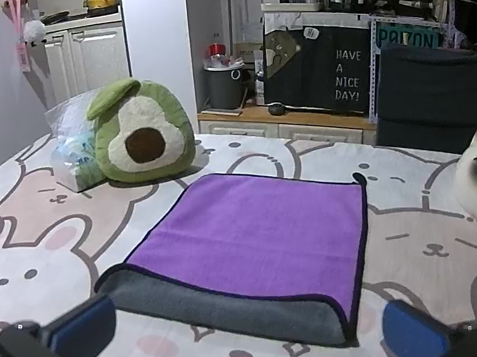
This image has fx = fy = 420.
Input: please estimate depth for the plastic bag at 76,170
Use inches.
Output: 27.2 inches
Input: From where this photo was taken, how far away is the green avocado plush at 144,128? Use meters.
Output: 0.697 meters
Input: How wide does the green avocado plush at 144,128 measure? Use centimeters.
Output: 17.3 centimeters
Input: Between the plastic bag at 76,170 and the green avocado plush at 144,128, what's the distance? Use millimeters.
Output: 145 millimeters
